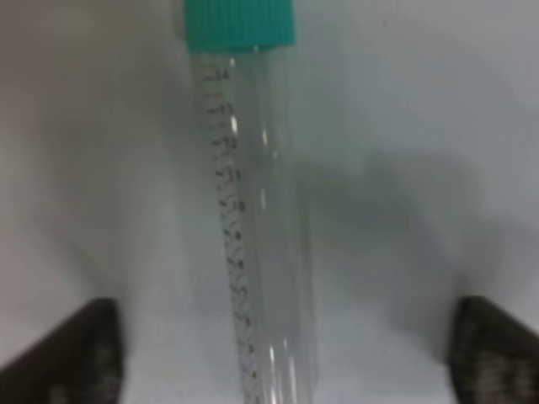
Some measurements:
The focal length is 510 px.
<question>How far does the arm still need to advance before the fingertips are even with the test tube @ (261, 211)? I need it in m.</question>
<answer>That'd be 0.016 m.</answer>
